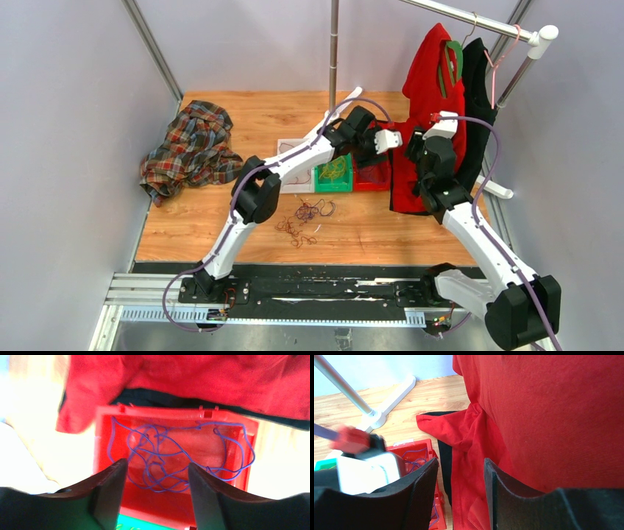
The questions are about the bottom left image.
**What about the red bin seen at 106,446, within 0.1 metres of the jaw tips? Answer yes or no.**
Yes.

